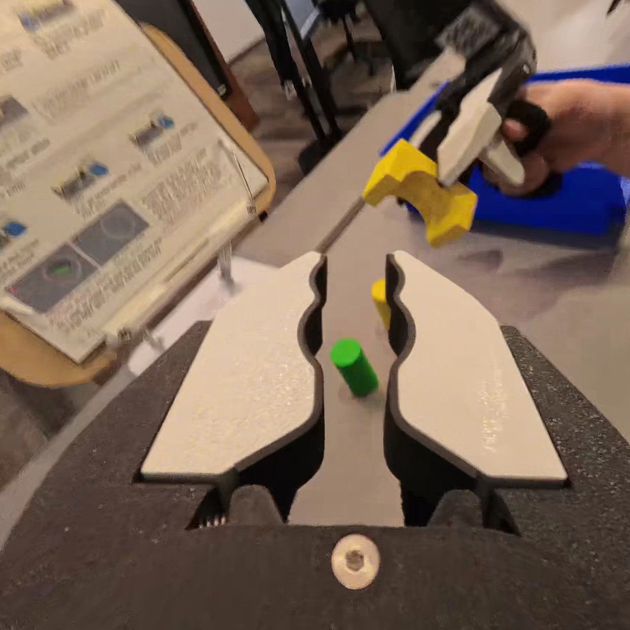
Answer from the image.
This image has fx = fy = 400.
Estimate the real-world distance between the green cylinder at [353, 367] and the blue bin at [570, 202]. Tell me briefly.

Estimated: 296 mm.

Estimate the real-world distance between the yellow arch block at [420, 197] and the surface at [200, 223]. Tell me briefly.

Estimated: 294 mm.

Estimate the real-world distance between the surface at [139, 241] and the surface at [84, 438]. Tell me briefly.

Estimated: 388 mm.

